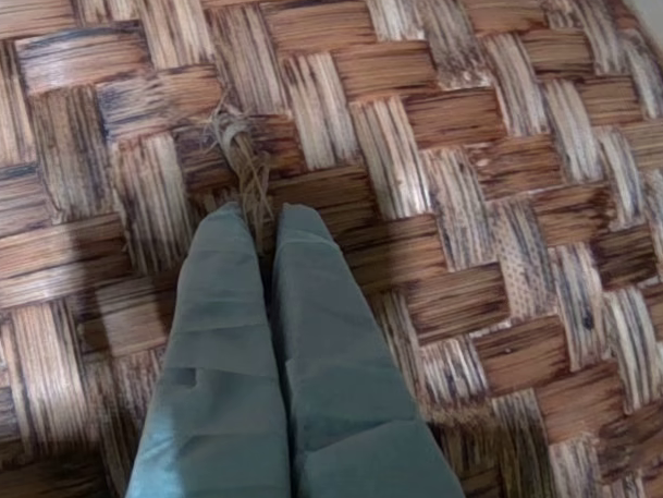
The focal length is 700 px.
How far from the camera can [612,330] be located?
0.182 m

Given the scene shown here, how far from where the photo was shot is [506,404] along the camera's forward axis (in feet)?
0.555

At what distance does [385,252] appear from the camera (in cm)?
16.5

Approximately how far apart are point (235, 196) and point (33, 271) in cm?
4.6

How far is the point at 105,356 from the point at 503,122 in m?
0.108

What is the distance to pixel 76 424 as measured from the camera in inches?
5.26

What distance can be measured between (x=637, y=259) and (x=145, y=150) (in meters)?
0.122

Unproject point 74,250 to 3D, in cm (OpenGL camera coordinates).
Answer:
(-5.3, 0.0, -14.0)

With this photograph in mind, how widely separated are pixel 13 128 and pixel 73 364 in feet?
0.167

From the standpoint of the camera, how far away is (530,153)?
7.09 inches

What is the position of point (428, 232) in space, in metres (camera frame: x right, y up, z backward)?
(0.021, 0.004, -0.169)

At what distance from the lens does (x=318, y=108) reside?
16.1cm

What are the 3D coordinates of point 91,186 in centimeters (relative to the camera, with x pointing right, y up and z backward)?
(-5.0, 1.3, -14.3)

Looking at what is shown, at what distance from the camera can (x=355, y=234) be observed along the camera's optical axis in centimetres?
16.2

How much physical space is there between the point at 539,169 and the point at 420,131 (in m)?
0.033

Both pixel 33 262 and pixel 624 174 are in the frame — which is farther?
pixel 624 174

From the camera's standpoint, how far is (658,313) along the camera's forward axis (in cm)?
18.7

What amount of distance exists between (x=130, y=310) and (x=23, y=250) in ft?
0.082

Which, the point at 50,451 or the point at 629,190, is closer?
the point at 50,451

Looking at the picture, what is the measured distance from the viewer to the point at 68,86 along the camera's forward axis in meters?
0.142
